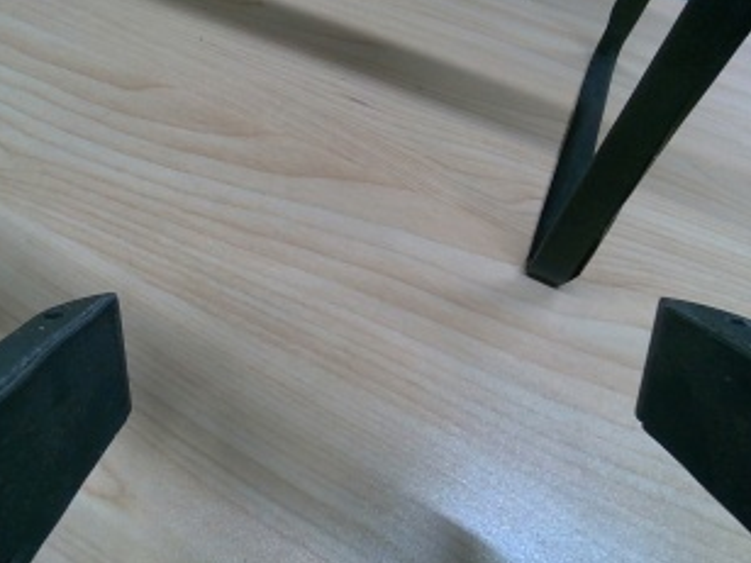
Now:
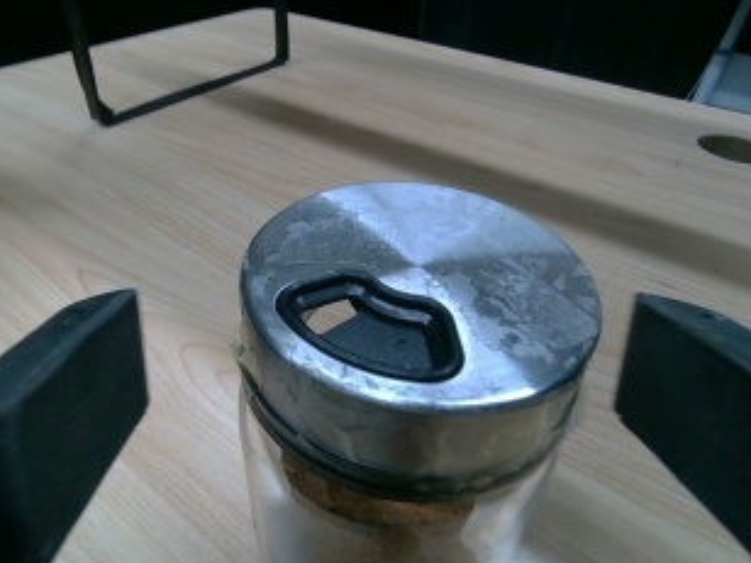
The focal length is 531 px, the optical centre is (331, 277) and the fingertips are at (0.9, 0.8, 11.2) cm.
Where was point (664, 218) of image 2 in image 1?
[389, 38]
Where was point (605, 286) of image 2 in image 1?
[289, 101]
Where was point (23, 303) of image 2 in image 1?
out of view
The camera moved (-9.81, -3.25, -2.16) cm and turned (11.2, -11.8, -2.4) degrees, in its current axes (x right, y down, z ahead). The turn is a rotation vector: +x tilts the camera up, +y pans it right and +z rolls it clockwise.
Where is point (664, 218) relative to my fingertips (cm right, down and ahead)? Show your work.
In image 1: (389, 38)
Lens distortion: small
With the camera's turn undone = (389, 38) rotated by (-11.2, 11.8, 2.4) degrees = (504, 151)
Shift in x = 504 - 664 = -160 px
Pixels from centre = 504 - 331 = 173 px
Depth = (focal length · move right - pixels from centre · move ahead) / shift = (531 · (-9.81) - 173 · (-2.16)) / (-160) = (-5209.11 - (-373.68)) / (-160) = -4835.43 / (-160) = 30.2 cm
Right of the camera ≈ 19.1 cm
Down from the camera ≈ -3.4 cm
From the fingertips = (right, down, depth) - fingertips = (19.1, -3.4, 30.2) - (0.9, 0.8, 11.2) = (18.2, -4.2, 19.0) cm
Would closing now pinch that exact spot? no
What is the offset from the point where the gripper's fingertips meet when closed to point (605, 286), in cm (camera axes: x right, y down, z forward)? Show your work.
In image 1: (289, 101)
Lens distortion: small
With the camera's turn undone = (289, 101) rotated by (-11.2, 11.8, 2.4) degrees = (404, 211)
Shift in x = 404 - 605 = -201 px
Pixels from centre = 404 - 331 = 73 px
Depth = (focal length · move right - pixels from centre · move ahead) / shift = (531 · (-9.81) - 73 · (-2.16)) / (-201) = (-5209.11 - (-157.68)) / (-201) = -5051.43 / (-201) = 25.1 cm
Right of the camera ≈ 13.1 cm
Down from the camera ≈ 0.4 cm
From the fingertips = (right, down, depth) - fingertips = (13.1, 0.4, 25.1) - (0.9, 0.8, 11.2) = (12.2, -0.4, 13.9) cm
Would closing now pinch that exact spot? no
